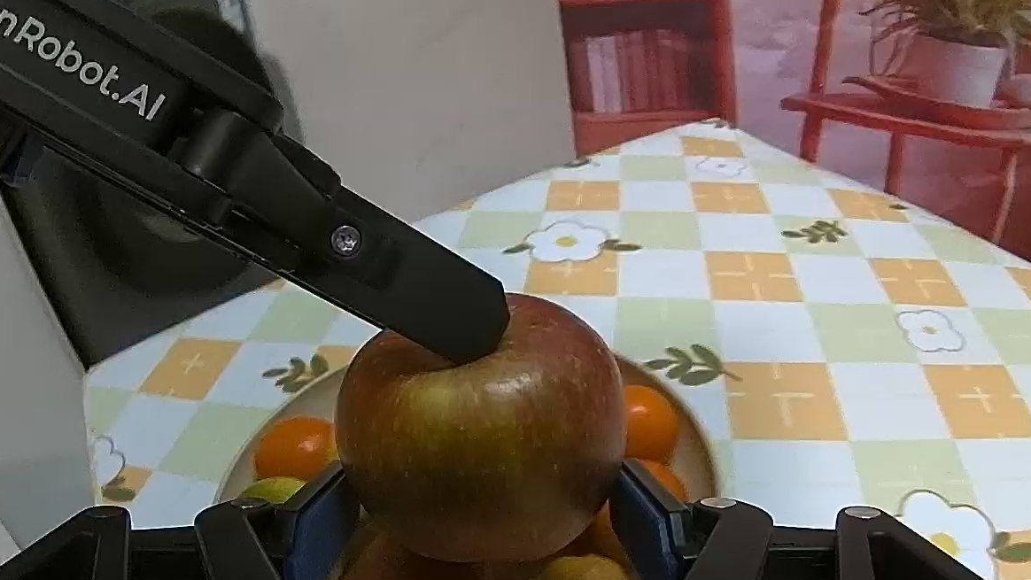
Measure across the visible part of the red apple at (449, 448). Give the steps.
Actual size ≈ 5.5 cm
Edge pixels: (349, 478), (622, 398)
Apparent size = √((622 - 349)² + (478 - 398)²) = 284 px
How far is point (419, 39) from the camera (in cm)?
111.8
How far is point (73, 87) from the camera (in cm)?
6.6
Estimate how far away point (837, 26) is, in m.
0.673
